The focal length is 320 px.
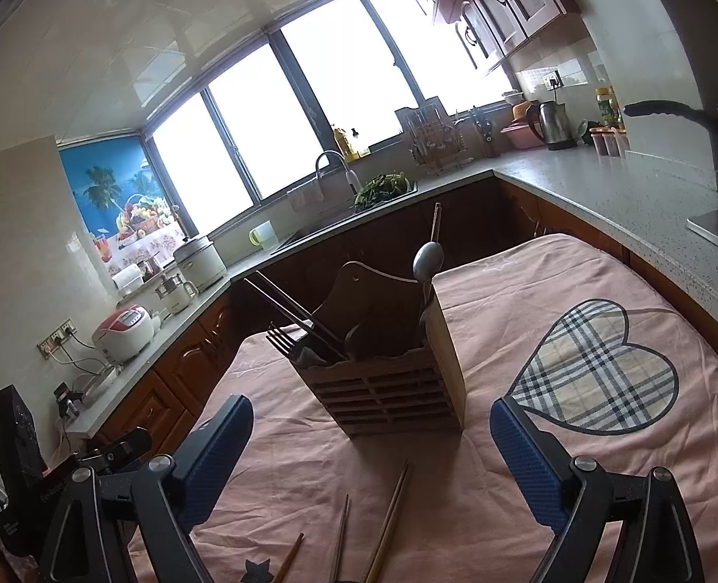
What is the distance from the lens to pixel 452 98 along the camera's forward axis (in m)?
1.682

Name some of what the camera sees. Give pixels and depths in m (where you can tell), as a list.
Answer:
- spoon (427,261): 0.265 m
- fork (286,343)

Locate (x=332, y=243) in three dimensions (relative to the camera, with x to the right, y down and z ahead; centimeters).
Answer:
(-12.6, -22.3, 146.2)

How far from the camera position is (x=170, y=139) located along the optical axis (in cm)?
205.2

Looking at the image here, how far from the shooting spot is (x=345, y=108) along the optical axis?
184.0cm

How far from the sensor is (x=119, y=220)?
1681 millimetres

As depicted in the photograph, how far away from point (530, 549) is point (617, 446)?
0.115m

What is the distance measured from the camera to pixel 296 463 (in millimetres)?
343

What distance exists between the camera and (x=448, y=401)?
10.89 inches

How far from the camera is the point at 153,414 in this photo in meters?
0.950

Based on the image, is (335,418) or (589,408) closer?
(589,408)

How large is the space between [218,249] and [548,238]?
2.241 metres

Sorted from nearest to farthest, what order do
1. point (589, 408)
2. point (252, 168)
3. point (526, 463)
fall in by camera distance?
point (526, 463), point (589, 408), point (252, 168)

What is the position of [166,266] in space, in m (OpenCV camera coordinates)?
(-1.372, -0.192, 1.943)

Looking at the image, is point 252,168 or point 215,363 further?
point 252,168

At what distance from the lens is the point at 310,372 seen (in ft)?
1.023

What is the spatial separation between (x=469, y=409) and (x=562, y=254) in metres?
0.350

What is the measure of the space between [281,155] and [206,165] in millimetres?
652
